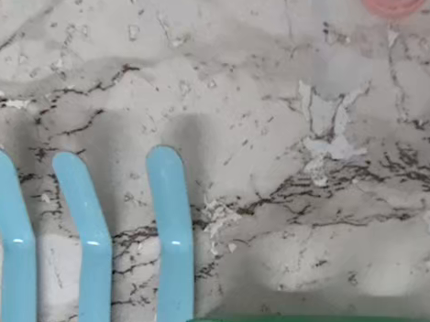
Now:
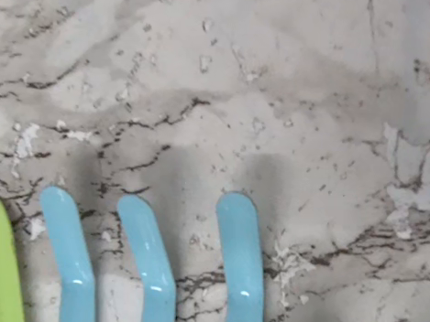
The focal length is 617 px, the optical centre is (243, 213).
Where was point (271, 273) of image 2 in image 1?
[201, 224]
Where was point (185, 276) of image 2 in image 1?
[121, 232]
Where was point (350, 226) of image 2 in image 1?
[272, 177]
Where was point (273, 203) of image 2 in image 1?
[200, 159]
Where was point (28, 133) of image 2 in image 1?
out of view
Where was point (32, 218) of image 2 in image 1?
out of view
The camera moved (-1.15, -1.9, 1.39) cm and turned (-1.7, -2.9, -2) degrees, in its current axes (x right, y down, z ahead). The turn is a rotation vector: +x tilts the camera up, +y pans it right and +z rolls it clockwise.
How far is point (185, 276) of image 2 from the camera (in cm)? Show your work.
Same point in image 1: (121, 232)
Lens distortion: small
With the camera's turn undone = (121, 232) rotated by (1.7, 2.9, 2) degrees = (153, 210)
Parallax in y = 210 - 276 = -66 px
Pixels from centre = 210 - 213 = -3 px
Depth = (focal length * move down - pixels from centre * move ahead) / parallax = (617 * (-1.9) - (-3) * 1.39) / (-66) = (-1172.3 - (-4.17)) / (-66) = -1168.13 / (-66) = 17.7 cm
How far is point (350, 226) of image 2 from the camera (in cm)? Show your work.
Same point in image 1: (272, 177)
Lens distortion: small
With the camera's turn undone = (272, 177) rotated by (1.7, 2.9, 2) degrees = (305, 160)
Parallax in y = 160 - 226 = -66 px
Pixels from centre = 160 - 213 = -53 px
Depth = (focal length * move down - pixels from centre * move ahead) / parallax = (617 * (-1.9) - (-53) * 1.39) / (-66) = (-1172.3 - (-73.67)) / (-66) = -1098.63 / (-66) = 16.6 cm
